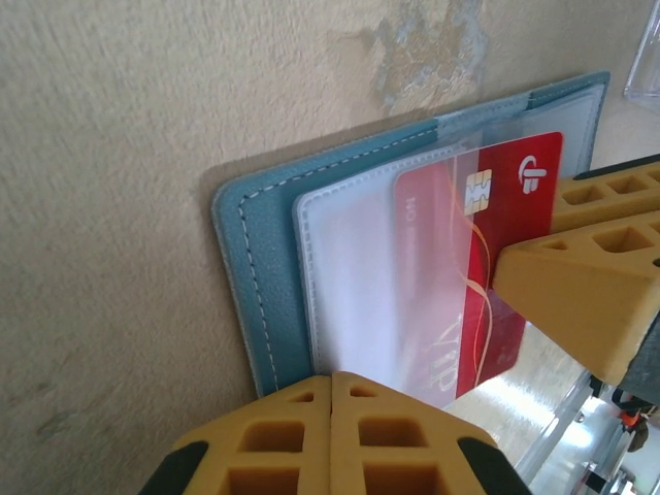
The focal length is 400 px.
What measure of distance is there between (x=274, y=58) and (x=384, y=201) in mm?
36

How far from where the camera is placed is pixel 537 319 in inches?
4.39

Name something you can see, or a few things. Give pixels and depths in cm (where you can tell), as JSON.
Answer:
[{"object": "credit card", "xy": [516, 195], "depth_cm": 10.7}, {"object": "clear inner pocket", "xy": [351, 278]}]

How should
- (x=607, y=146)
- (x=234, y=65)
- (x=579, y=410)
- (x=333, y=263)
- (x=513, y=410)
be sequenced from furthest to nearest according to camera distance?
(x=579, y=410) > (x=513, y=410) > (x=607, y=146) > (x=333, y=263) > (x=234, y=65)

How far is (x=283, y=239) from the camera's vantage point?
7.5 cm

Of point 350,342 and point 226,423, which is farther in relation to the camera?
point 350,342

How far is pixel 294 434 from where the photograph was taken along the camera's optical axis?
0.073 metres

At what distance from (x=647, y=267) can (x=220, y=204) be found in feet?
0.307

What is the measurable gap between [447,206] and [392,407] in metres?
0.049

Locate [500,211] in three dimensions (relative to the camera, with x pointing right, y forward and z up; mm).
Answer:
(47, 108, 9)

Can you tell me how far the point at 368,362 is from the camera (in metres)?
0.100

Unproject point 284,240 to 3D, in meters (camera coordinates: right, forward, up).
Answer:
(-0.008, 0.075, 0.001)

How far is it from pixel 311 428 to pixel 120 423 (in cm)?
3.4

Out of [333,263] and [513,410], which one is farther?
[513,410]

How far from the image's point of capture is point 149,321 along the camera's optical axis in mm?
67

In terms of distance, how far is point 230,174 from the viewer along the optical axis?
68 mm

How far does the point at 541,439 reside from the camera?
332mm

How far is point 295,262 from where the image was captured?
7.8cm
